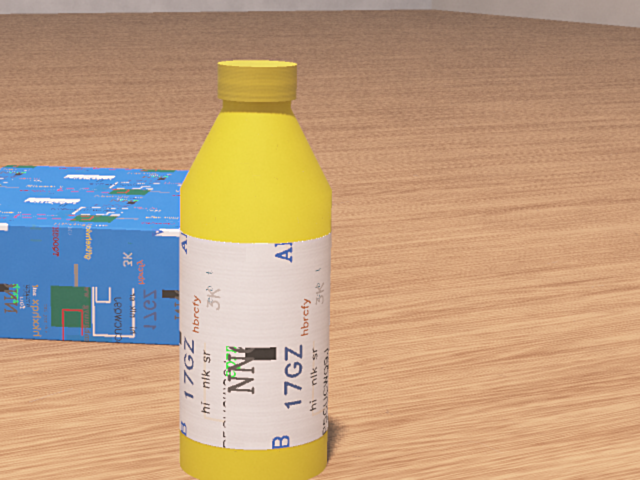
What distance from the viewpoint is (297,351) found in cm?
59.9

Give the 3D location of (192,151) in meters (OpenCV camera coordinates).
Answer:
(-0.121, -0.084, 1.518)

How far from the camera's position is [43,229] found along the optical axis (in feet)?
2.63

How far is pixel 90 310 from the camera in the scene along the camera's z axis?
80.8 centimetres

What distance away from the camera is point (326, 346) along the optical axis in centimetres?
61.5

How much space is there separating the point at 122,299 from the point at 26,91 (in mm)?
1290

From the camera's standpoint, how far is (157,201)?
0.88 m

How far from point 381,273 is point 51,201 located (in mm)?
222

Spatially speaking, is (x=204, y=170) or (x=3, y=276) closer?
(x=204, y=170)

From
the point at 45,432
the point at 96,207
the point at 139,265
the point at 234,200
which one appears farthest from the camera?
the point at 96,207

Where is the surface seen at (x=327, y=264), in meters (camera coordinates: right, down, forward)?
(0.003, 0.009, 0.608)

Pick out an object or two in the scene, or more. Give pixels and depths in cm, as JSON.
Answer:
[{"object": "box", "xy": [90, 254], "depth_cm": 80.2}]

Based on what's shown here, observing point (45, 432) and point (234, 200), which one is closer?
point (234, 200)

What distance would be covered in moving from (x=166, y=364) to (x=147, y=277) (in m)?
0.05

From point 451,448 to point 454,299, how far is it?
27.3 cm

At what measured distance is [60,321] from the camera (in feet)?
2.66

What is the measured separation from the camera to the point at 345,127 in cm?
172.7

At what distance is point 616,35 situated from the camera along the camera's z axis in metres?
3.44
